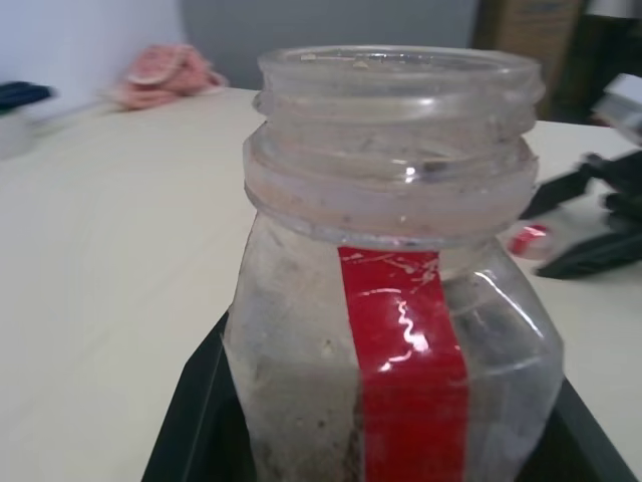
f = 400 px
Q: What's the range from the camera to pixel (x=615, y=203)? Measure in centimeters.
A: Roughly 25.0cm from the viewpoint.
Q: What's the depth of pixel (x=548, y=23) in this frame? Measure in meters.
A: I'd estimate 0.827m.
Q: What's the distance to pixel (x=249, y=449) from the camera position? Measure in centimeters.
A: Around 6.2cm.
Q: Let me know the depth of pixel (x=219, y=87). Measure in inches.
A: Depth: 29.0in.
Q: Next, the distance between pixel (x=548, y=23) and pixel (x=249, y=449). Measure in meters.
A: Straight line: 1.036m.
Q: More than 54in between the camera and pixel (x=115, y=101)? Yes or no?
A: No.
